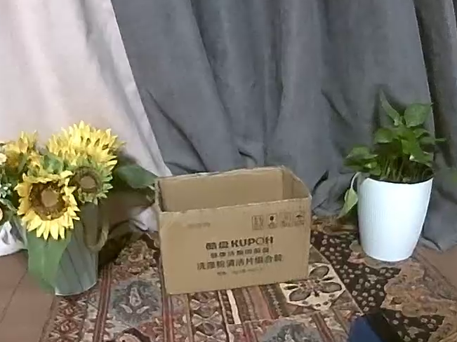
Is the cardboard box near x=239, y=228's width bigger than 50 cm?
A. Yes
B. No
B.
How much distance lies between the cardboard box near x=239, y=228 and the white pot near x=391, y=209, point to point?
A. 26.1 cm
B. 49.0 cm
A.
